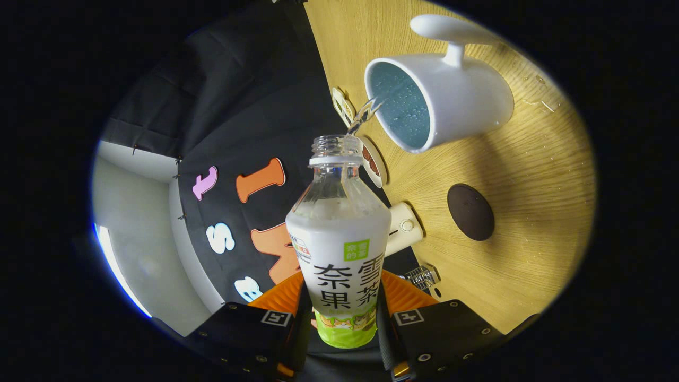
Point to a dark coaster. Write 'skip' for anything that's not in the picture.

x=470, y=211

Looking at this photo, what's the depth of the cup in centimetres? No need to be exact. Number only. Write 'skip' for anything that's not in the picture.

6

